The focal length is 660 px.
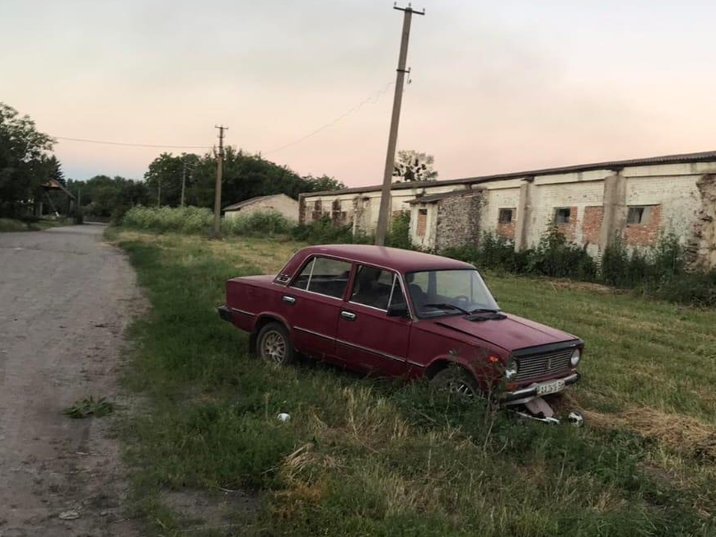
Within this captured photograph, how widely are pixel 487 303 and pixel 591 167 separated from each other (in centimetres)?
1761

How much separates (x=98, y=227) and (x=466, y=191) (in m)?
51.9

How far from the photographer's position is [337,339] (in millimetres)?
7088

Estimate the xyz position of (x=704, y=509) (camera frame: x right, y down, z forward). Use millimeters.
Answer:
(2264, 1577, 4021)

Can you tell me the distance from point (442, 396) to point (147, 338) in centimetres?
541

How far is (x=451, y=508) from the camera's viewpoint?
12.9 ft

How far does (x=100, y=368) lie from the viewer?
7.91 m

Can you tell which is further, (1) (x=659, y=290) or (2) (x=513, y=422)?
(1) (x=659, y=290)

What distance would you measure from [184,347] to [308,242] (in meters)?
36.5

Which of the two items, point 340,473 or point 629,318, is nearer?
point 340,473

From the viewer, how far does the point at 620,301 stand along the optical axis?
1692 centimetres

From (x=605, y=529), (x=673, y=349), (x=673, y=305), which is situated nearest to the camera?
(x=605, y=529)

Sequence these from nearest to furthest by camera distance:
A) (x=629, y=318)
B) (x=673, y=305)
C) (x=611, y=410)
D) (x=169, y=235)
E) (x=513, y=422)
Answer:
(x=513, y=422) < (x=611, y=410) < (x=629, y=318) < (x=673, y=305) < (x=169, y=235)

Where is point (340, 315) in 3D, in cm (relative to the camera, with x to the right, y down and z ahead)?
(-18, 51, 708)

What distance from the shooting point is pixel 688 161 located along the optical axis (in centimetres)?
1889

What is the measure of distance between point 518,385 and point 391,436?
1.31m

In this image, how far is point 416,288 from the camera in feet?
22.0

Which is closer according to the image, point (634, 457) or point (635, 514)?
point (635, 514)

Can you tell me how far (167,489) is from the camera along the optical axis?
4460 mm

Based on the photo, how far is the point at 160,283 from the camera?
15886 mm

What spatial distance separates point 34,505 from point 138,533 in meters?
0.83

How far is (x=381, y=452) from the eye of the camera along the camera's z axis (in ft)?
15.9

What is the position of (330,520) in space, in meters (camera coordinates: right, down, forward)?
(-0.16, 1.46, 3.75)
